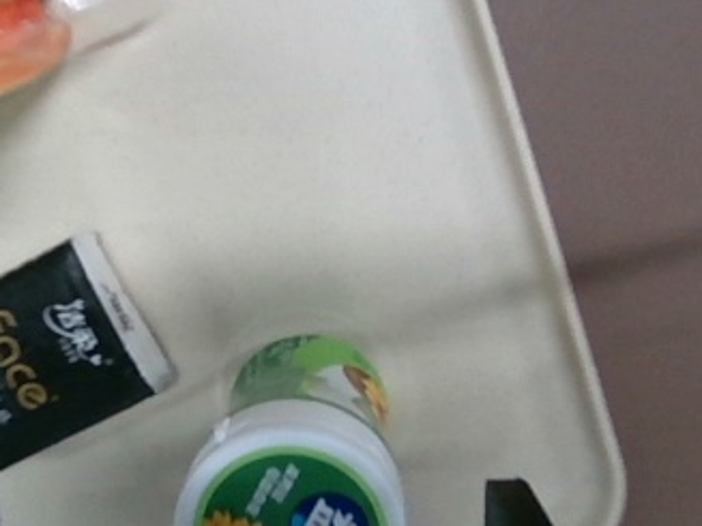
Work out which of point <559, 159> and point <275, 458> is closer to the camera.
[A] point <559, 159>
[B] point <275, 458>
B
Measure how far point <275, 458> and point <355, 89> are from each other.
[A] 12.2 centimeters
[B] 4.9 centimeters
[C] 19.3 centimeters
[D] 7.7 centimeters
A
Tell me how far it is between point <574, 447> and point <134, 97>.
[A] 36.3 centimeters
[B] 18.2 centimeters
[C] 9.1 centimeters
B
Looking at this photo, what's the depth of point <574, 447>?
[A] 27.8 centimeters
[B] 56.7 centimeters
A
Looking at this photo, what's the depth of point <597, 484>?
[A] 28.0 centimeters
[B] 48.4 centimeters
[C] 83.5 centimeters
A
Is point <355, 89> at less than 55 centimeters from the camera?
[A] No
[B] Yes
B
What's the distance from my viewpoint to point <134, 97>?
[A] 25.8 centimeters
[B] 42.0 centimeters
A
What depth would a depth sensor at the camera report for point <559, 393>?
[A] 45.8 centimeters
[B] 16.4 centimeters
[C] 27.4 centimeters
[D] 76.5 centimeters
C
